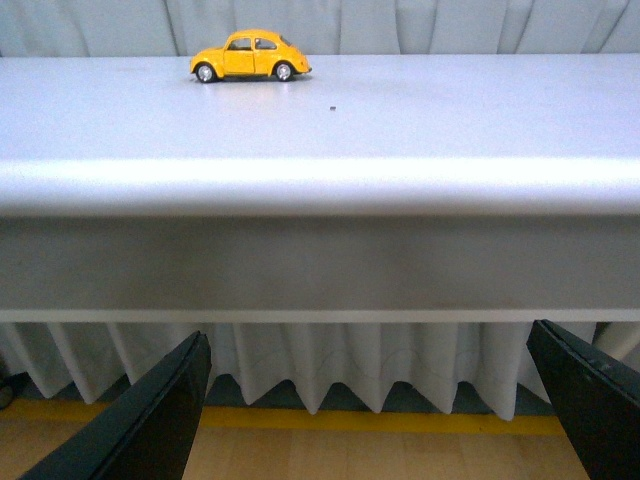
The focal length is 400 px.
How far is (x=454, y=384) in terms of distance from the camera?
869mm

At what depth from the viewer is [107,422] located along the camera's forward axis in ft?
0.223

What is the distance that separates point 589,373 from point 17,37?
0.756 m

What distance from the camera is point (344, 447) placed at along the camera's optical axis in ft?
2.749

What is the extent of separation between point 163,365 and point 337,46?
580 millimetres

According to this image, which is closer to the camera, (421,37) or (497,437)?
(421,37)

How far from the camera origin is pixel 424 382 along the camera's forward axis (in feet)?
2.861

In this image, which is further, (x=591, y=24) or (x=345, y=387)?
(x=345, y=387)

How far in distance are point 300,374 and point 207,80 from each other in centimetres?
64.1

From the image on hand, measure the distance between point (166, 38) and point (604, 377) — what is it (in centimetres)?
62.9

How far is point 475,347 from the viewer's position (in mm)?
857

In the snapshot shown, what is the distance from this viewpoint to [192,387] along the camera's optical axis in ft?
0.285

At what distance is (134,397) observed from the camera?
0.074m

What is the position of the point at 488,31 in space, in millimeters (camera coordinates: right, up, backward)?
(237, 301, -557)

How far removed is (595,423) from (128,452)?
0.087 meters

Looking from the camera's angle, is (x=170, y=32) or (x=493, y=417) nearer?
(x=170, y=32)

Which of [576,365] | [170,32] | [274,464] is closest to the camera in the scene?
[576,365]

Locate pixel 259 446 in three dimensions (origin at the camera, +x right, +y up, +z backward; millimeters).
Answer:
(-129, -428, -840)

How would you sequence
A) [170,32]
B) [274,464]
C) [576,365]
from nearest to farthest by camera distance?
[576,365]
[170,32]
[274,464]

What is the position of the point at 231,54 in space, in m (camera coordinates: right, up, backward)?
(-0.088, 0.188, -0.391)

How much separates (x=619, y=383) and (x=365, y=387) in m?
0.839

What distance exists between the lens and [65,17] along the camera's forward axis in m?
0.539

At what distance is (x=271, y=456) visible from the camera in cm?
82.5
